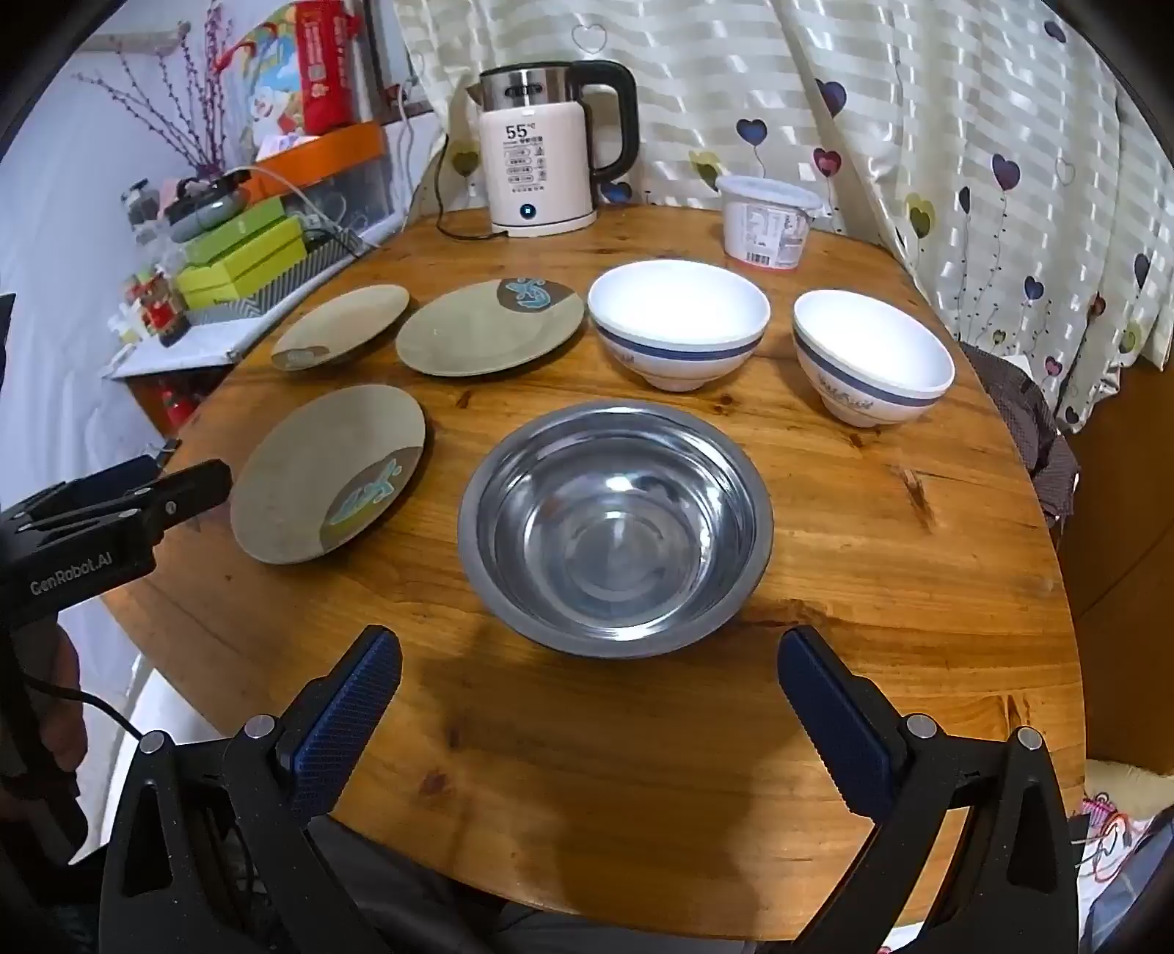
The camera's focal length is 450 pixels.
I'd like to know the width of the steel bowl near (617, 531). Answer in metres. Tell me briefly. The breadth of the steel bowl near (617, 531) is about 0.128 metres.
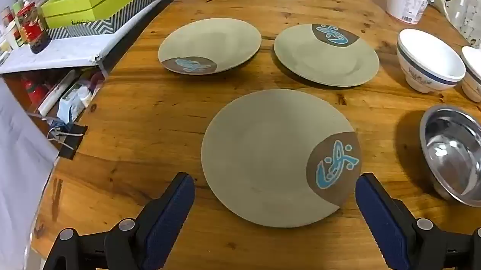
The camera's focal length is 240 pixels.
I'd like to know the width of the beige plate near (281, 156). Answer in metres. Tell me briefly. The breadth of the beige plate near (281, 156) is about 0.148 metres.
